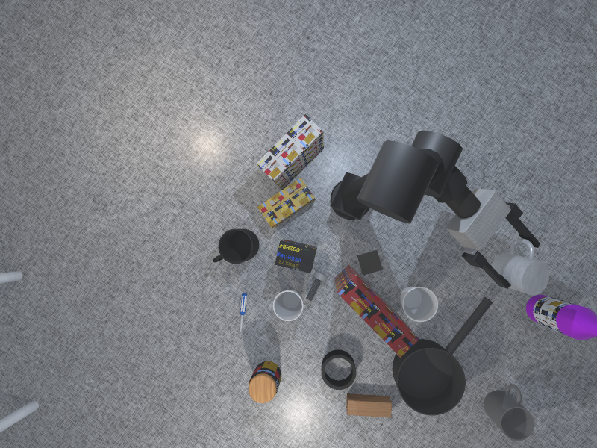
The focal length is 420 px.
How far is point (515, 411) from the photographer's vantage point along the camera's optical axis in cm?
113.1

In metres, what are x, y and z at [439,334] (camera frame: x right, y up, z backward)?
(0.387, -0.302, -1.160)

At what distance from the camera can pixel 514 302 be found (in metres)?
1.15

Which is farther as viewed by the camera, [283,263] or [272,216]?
[272,216]

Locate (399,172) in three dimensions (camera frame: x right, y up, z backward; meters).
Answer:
(0.138, 0.070, -0.577)

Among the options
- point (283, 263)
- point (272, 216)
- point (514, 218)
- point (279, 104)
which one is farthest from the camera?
point (279, 104)

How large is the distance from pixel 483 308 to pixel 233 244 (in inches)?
26.50

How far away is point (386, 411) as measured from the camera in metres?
1.12

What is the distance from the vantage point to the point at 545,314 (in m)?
1.05

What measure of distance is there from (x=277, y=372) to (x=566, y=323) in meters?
0.71

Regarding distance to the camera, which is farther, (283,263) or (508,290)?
(508,290)

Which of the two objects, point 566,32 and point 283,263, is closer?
point 283,263

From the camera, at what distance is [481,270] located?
3.790 feet

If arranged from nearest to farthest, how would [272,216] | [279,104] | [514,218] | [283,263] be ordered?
[514,218], [283,263], [272,216], [279,104]

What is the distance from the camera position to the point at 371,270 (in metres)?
1.17

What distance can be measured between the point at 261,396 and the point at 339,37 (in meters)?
0.99

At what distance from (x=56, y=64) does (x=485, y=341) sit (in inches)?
57.25

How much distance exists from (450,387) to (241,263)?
0.66 meters

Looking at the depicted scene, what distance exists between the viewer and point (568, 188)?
1144 millimetres

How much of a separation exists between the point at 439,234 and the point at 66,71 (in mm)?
1171

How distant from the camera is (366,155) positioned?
118.0 centimetres

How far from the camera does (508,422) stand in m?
1.12

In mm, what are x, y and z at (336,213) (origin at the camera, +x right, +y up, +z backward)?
(104, 29, -1151)
